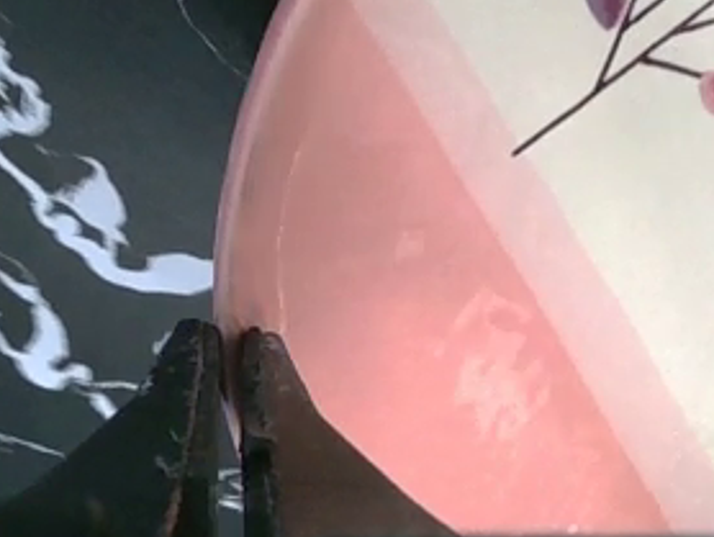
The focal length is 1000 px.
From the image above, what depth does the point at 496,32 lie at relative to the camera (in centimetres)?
14.5

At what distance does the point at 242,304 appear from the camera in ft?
0.453

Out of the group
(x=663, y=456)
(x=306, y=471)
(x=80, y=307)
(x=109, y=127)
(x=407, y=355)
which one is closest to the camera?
(x=306, y=471)

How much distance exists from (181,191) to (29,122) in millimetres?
40

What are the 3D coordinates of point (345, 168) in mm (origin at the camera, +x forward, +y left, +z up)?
(136, 2, 14)

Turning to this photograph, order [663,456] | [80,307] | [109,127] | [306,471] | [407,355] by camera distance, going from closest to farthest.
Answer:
[306,471] < [407,355] < [663,456] < [109,127] < [80,307]

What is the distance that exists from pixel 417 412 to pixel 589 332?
0.120 feet

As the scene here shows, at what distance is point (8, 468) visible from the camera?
0.924 feet

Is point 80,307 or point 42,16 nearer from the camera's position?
point 42,16

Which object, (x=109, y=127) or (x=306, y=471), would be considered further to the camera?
(x=109, y=127)

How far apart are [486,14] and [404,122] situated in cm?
2.0

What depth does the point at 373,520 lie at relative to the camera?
81mm

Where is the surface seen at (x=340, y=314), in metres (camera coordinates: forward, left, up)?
(0.148, 0.003, -0.007)

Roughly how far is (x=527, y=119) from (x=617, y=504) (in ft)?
0.287

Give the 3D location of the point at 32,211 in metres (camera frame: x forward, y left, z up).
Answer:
(0.243, 0.081, 0.014)

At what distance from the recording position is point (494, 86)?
0.150 m

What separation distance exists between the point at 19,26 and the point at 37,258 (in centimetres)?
6.0

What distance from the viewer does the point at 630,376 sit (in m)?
0.190

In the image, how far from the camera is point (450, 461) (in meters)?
0.173

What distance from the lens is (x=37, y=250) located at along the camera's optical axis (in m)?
0.248

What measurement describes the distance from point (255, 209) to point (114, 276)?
129mm

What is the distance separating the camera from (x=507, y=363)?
0.562ft
